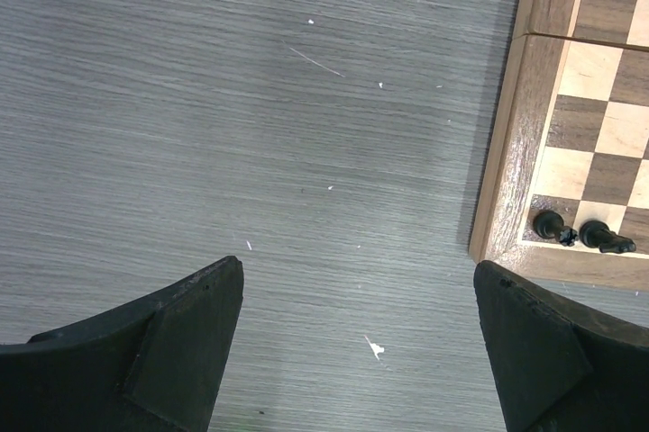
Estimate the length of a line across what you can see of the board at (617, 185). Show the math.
Physical size ~ 14.4 cm
Edge pixels: (607, 284), (633, 50)
Size in pixels = sqrt((633 - 607)**2 + (284 - 50)**2) = 235 px
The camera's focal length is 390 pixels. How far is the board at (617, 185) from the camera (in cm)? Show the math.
Distance = focal length * physical size / size in pixels = 390 * 14.4 / 235 = 23.9 cm
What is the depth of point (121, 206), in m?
0.259
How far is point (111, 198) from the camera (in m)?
0.258
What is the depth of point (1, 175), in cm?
25.2
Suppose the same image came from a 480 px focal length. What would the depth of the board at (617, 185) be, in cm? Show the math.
Distance = focal length * physical size / size in pixels = 480 * 14.4 / 235 = 29.4 cm
